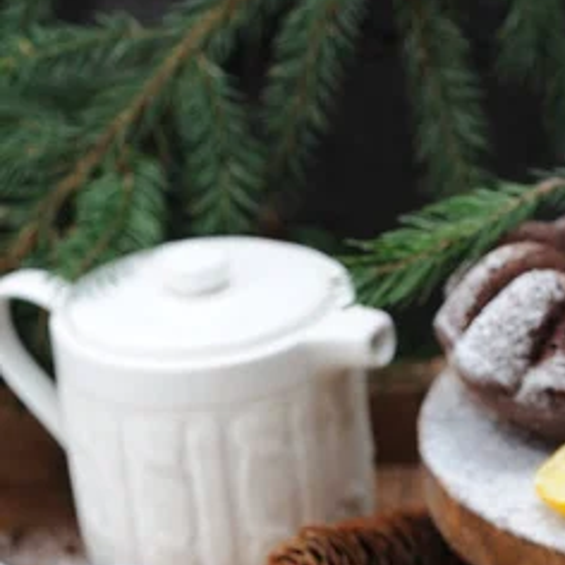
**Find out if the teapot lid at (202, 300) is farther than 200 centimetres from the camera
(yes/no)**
No

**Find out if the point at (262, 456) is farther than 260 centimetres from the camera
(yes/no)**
No

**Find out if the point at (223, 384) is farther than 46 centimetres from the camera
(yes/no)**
Yes

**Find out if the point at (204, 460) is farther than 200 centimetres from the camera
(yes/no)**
No

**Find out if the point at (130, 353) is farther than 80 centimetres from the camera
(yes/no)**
Yes

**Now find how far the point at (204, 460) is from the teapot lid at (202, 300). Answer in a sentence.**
The direct distance between the teapot lid at (202, 300) and the point at (204, 460) works out to 5.9 centimetres.

